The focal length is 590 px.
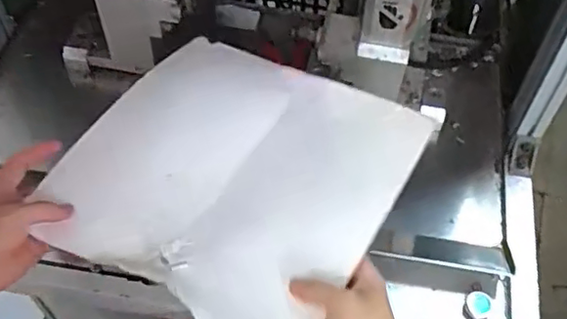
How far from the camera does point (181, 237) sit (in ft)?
1.778

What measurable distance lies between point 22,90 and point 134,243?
0.321 m

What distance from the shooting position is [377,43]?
2.046 ft

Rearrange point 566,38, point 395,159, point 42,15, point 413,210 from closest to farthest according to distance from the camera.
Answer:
point 395,159
point 566,38
point 413,210
point 42,15

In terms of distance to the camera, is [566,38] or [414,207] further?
[414,207]

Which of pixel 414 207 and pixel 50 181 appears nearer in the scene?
pixel 50 181

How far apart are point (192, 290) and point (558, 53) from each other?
1.435ft

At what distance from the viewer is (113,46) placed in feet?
2.405

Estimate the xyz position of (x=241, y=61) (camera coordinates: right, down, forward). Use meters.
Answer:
(-0.041, -0.100, 0.621)

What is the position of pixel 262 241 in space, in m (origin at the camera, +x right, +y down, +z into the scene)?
(-0.018, 0.074, 0.533)

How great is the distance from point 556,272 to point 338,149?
50.55 inches

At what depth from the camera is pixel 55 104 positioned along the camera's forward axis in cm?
75.0

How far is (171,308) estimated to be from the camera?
0.611 m

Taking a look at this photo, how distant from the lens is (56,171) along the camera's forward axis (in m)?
0.550

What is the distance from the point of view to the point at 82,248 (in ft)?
1.743

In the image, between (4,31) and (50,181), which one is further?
(4,31)

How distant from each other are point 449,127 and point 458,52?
135mm

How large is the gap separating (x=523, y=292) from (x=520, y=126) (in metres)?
0.197

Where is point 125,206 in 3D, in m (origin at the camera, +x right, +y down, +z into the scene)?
(-0.142, 0.043, 0.552)

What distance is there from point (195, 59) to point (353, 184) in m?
0.224

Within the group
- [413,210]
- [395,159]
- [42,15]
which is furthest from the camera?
[42,15]

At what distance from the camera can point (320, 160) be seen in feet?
1.814

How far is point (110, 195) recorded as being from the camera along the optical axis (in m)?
0.555
